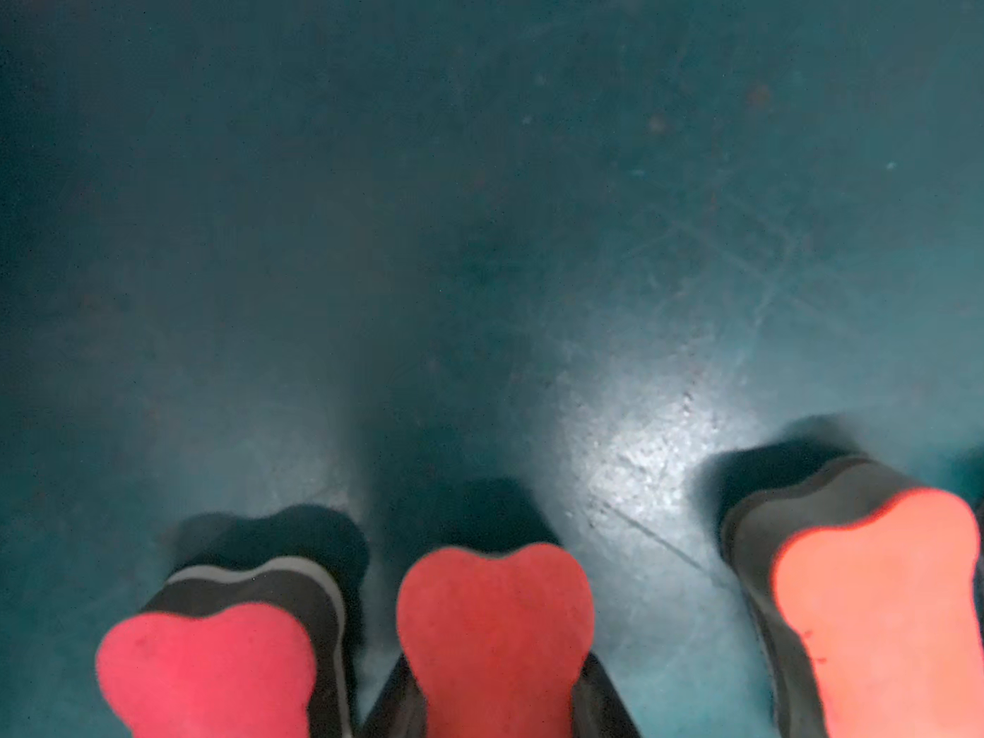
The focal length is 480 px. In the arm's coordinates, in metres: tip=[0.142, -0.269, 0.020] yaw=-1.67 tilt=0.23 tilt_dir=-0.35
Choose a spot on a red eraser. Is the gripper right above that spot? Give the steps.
Red eraser: at (495, 616)
Going straight down, the gripper lands at: (501, 678)
Offset right in the image ≈ -0.002 m
Offset up in the image ≈ 0.022 m
Image right, in the arm's axes = (cos(yaw), sin(yaw)) = (cos(-1.67), sin(-1.67)) = (-0.099, -0.995)
Image up, in the arm's axes = (-sin(yaw), cos(yaw)) = (0.995, -0.099)
Move = offset right × image right + offset up × image up = -0.002 × (-0.099, -0.995) + 0.022 × (0.995, -0.099) = (0.022, 0.000) m
Goal = tip + move = (0.142, -0.269) + (0.022, 0.000) = (0.164, -0.269) m
Length of the move = √(0.022² + 0.000²) = 0.022 m
Lined up (within 0.02 m)? 0.022 ≥ 0.02, so no
